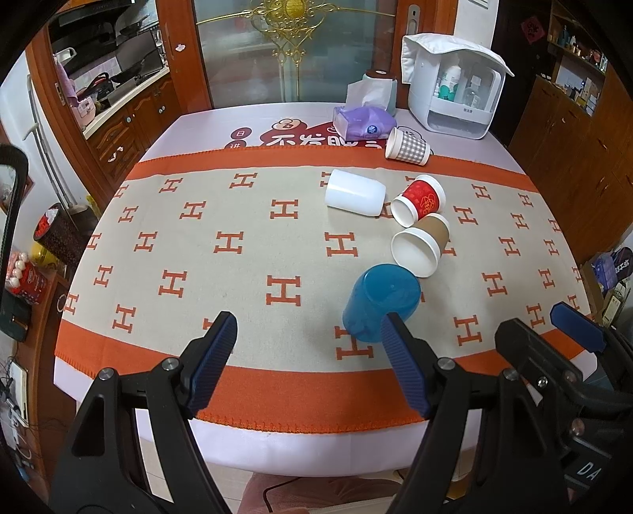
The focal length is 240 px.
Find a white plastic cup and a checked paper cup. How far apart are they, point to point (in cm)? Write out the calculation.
White plastic cup: at (355, 193), depth ≈ 37.9 cm
Checked paper cup: at (408, 145), depth ≈ 45.8 cm
Offset across the image ≈ 19.0 cm
Depth offset = 45.8 - 37.9 = 7.9 cm
Total distance = √(offset across the image² + depth offset²) = √(19.0² + 7.9²) = 20.6 cm
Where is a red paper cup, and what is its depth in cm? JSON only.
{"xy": [419, 200], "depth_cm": 35.9}
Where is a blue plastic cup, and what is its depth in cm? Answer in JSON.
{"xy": [378, 305], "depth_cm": 21.7}
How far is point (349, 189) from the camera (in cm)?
37.9
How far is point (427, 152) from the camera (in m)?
0.46
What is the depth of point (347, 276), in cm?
34.9
